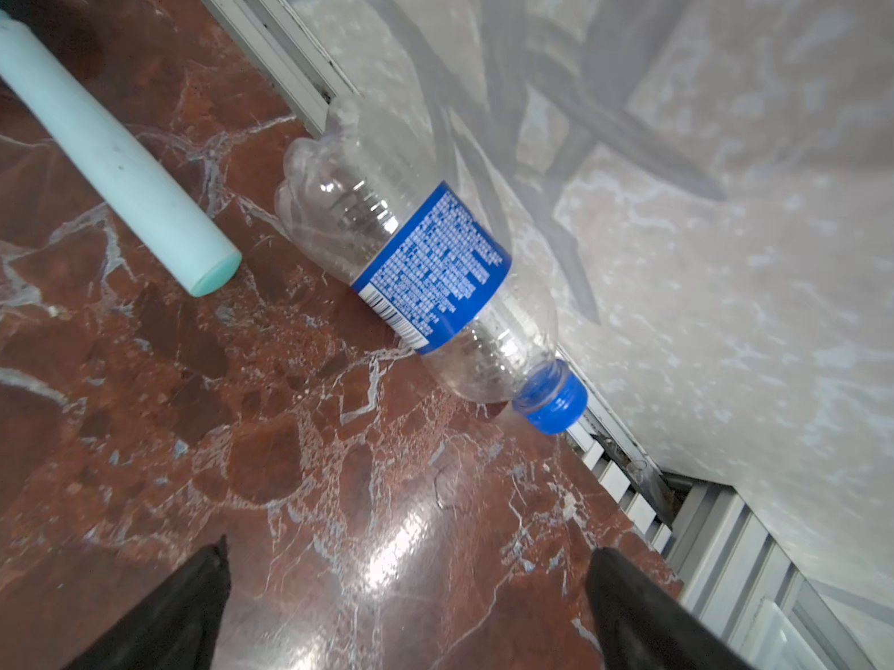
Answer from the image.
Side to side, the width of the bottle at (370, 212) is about 5.2 centimetres.
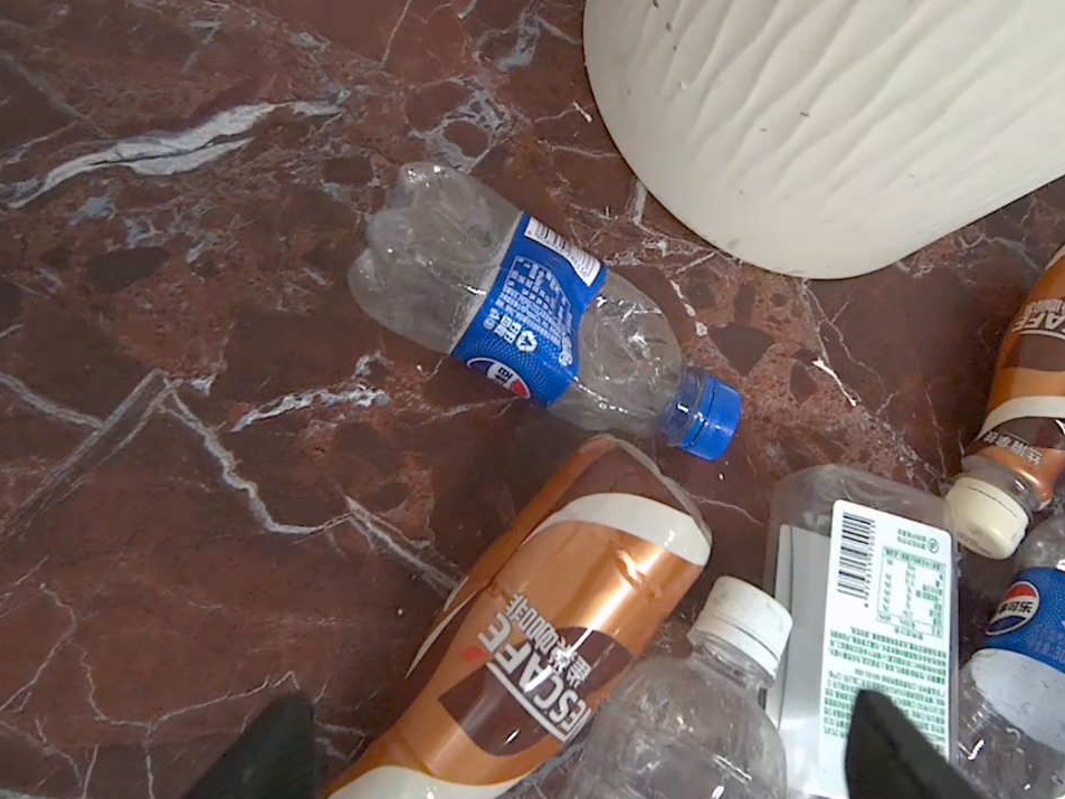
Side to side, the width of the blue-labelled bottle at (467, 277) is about 6.0 centimetres.
